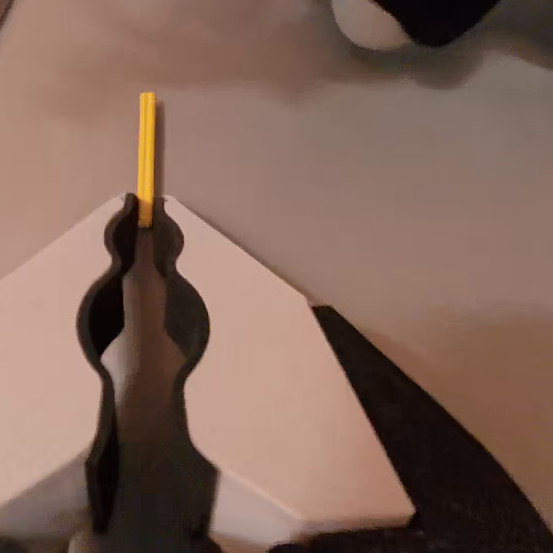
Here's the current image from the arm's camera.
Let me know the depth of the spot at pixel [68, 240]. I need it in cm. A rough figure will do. 11 centimetres
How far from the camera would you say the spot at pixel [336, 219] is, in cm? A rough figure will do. 15 centimetres
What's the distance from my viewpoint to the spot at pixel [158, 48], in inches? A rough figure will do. 6 inches
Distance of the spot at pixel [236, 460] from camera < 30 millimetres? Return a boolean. false
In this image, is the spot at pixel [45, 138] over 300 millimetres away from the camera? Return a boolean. false
